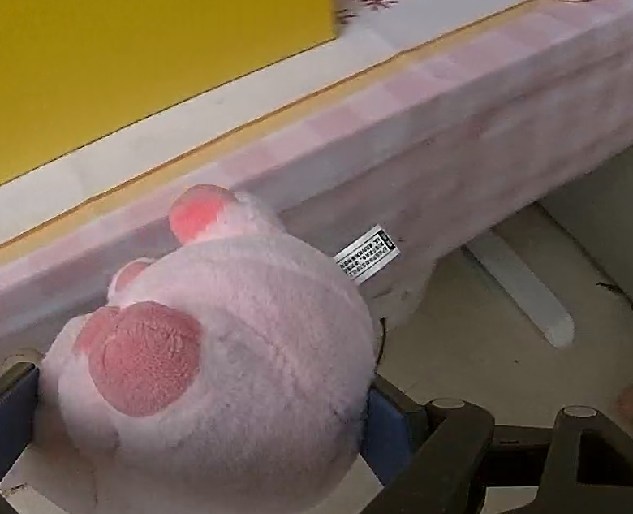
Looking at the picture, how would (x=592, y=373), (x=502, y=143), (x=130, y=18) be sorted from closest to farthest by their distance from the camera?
1. (x=130, y=18)
2. (x=502, y=143)
3. (x=592, y=373)

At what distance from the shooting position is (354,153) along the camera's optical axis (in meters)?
0.323

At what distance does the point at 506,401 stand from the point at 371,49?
0.802 m

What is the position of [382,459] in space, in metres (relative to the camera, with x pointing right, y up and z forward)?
(0.014, -0.038, 0.111)

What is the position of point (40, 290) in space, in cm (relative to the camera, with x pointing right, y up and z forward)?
(-12.9, -1.7, 26.4)

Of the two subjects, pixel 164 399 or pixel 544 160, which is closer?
pixel 164 399

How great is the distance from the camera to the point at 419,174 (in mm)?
371

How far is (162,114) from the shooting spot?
323mm

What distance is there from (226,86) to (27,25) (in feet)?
0.411

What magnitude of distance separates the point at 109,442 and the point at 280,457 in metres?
0.032

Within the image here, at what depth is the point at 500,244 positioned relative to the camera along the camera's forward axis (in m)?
1.182

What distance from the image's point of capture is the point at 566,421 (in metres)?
0.090

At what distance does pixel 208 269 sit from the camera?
120 mm

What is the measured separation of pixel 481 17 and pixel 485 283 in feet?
2.703

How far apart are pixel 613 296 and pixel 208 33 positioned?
1.061 m

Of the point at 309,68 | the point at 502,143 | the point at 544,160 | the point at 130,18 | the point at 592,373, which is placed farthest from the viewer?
the point at 592,373

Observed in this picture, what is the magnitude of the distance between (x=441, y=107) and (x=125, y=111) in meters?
0.178

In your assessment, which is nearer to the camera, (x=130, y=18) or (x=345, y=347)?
(x=345, y=347)

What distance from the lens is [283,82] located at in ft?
1.107

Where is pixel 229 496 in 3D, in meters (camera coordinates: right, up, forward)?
(-0.015, -0.045, 0.107)

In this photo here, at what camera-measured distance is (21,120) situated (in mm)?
274

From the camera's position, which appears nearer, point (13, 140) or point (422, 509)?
point (422, 509)

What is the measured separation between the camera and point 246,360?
0.356ft
